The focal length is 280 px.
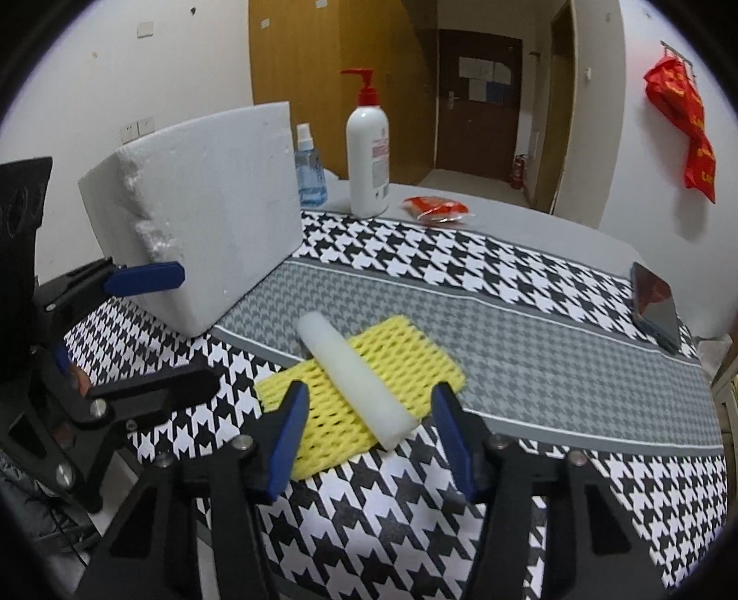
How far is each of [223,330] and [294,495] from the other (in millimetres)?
144

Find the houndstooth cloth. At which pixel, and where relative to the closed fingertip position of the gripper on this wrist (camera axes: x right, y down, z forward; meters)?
(461, 263), offset (0.092, -0.087, 0.143)

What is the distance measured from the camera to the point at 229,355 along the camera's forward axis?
19.1 centimetres

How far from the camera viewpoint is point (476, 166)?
315.8 cm

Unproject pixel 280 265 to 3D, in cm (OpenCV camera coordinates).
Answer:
(-9.2, -5.0, 27.9)

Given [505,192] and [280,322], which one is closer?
[280,322]

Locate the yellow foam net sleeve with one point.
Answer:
[406, 351]

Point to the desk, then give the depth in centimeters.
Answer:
(554, 226), 35.3 centimeters

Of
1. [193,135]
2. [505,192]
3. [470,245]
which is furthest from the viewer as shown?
[505,192]

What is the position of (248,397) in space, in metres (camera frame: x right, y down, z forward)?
(-0.078, 0.054, 0.165)

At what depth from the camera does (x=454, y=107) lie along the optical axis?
273.7 centimetres

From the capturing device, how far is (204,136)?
0.143m

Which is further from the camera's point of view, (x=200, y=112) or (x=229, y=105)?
(x=229, y=105)

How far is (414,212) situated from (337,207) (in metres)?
0.116

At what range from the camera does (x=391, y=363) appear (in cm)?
17.0

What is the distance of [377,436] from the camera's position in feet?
0.437

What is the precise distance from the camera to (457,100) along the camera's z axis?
2.659 meters

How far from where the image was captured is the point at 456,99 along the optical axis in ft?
8.685

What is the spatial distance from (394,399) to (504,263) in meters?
0.206

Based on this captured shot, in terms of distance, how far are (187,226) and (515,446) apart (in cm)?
21.9

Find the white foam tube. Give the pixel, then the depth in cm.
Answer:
(355,379), 15.2 cm
